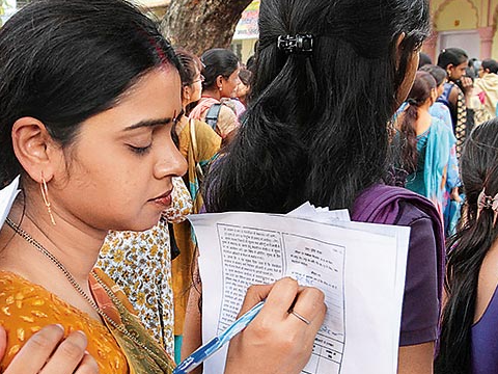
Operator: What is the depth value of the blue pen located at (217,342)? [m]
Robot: 0.900
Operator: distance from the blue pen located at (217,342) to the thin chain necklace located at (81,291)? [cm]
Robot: 15.4
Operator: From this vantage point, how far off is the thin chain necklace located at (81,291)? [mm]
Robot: 989
